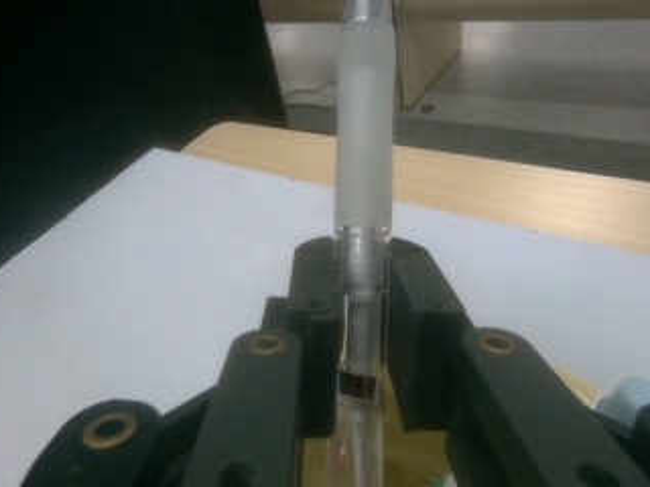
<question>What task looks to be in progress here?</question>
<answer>Picking up or holding a pen</answer>
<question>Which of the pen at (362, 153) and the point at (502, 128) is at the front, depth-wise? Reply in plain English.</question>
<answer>The pen at (362, 153).</answer>
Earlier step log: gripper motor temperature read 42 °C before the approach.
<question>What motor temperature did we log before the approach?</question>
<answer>The gripper motor was logged at 42 °C.</answer>
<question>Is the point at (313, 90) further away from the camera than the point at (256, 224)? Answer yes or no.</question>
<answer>yes</answer>
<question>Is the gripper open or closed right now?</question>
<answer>It's closed on the object between its fingers.</answer>
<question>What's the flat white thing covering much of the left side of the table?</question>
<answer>A white sheet, possibly paper</answer>
